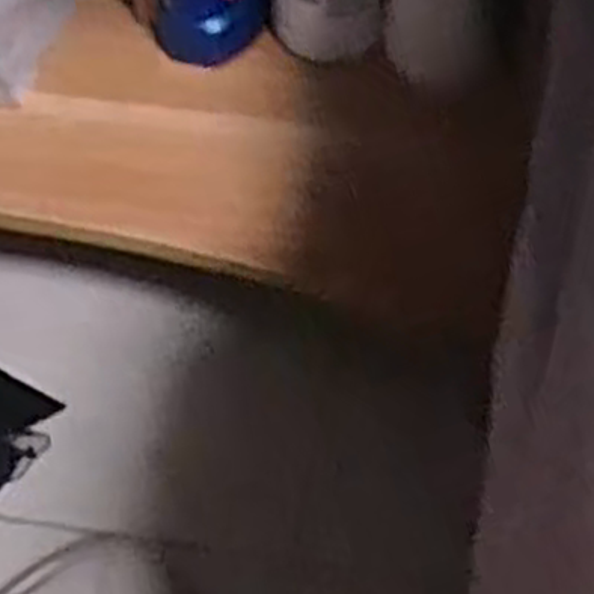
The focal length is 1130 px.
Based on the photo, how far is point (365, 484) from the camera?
70.7 cm

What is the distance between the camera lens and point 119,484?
74.1 cm

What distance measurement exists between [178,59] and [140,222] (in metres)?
0.14

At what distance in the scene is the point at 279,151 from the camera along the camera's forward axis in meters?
0.71

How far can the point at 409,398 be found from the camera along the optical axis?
2.330 ft

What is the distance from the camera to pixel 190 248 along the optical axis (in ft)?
2.22

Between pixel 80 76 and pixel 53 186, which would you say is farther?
pixel 80 76

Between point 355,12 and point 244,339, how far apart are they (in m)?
0.22

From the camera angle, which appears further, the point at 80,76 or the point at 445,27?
the point at 80,76

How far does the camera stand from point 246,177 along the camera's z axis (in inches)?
27.82

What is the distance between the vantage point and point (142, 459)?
744mm

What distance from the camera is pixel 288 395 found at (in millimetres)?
731

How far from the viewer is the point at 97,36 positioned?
76.1 centimetres

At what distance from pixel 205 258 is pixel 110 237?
2.30 inches

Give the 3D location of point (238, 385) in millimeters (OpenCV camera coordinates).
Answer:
(-37, 57, 745)

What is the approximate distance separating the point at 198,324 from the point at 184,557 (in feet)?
0.51

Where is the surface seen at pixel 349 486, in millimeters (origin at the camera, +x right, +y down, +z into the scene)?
(33, 117, 710)

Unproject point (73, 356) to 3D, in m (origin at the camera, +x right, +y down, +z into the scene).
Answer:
(-0.150, 0.040, 0.779)

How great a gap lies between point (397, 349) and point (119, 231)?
7.30 inches

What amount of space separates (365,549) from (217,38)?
0.34 meters
